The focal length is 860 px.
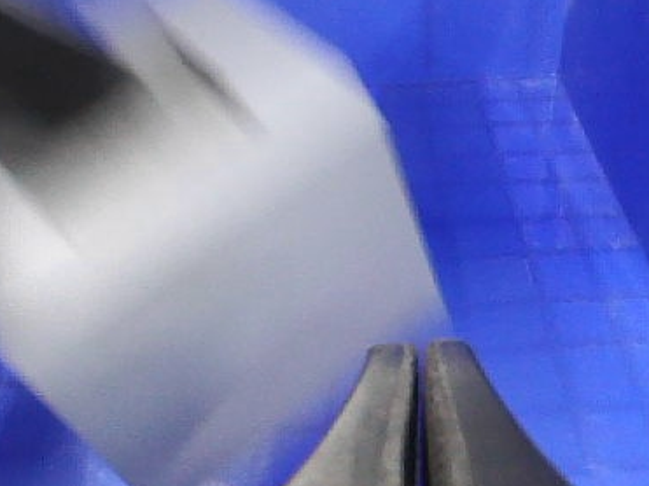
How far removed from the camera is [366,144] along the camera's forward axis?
19.0cm

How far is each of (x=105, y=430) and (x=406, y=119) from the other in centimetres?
35.7

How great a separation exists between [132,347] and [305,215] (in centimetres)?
4.4

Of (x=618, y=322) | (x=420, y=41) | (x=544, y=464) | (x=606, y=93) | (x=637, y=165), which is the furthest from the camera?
(x=420, y=41)

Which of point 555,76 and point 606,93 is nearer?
point 606,93

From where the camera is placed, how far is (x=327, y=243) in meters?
0.196

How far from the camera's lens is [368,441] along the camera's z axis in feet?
0.296

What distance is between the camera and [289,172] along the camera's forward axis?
0.185 meters

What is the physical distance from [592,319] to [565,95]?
195mm

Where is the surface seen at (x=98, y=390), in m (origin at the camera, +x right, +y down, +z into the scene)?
(-0.045, 0.029, 0.183)

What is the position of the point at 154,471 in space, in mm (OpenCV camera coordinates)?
(-38, 51, 205)

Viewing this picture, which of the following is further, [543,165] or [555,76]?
[555,76]

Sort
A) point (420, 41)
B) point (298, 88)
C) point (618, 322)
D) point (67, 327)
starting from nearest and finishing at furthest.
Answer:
point (67, 327)
point (298, 88)
point (618, 322)
point (420, 41)

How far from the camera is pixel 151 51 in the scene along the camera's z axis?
0.758 ft

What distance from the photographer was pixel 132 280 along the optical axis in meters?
0.178

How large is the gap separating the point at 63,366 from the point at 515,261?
27.0 cm

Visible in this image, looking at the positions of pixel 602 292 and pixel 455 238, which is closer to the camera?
pixel 602 292

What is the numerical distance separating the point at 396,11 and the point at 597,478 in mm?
315

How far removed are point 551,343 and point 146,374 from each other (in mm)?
223

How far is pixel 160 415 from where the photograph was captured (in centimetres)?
19.4

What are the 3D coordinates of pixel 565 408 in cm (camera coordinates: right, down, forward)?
(9.4, 6.5, 33.6)

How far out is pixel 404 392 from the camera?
10.1 centimetres

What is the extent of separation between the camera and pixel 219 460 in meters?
0.213
